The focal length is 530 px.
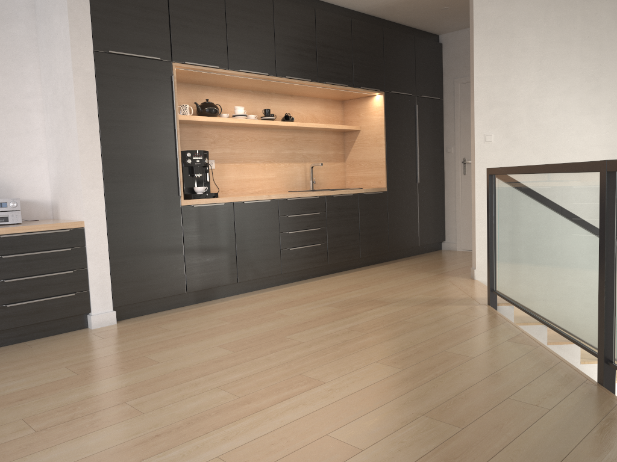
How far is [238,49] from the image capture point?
4.47 metres

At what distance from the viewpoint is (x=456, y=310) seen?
3796 millimetres

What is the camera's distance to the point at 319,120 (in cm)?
601

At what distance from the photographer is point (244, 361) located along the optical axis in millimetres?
2892

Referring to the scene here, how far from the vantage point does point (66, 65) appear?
11.8 feet

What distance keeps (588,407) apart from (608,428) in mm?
179

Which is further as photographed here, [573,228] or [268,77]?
[268,77]

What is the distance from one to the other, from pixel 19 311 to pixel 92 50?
179cm

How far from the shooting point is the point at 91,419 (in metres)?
2.25

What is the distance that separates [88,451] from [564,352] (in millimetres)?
3381

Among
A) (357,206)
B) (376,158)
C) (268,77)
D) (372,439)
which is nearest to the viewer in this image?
(372,439)

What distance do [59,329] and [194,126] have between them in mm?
2171

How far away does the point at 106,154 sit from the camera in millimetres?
3721

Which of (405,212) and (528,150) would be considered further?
(405,212)

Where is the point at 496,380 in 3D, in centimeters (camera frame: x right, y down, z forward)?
(88, 70, 249)

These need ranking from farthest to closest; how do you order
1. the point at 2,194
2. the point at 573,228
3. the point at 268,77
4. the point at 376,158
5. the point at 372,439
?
the point at 376,158 > the point at 268,77 > the point at 2,194 > the point at 573,228 > the point at 372,439

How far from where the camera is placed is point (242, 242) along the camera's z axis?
4.58m

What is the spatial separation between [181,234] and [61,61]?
148 centimetres

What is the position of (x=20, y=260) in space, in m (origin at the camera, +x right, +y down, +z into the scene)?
(-1.81, 0.19, 3.36)

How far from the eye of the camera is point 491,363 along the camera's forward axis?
2.72m

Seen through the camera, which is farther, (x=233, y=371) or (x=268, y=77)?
(x=268, y=77)

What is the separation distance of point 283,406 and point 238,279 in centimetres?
234

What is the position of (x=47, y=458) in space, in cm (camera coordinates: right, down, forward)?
(-95, 82, 194)
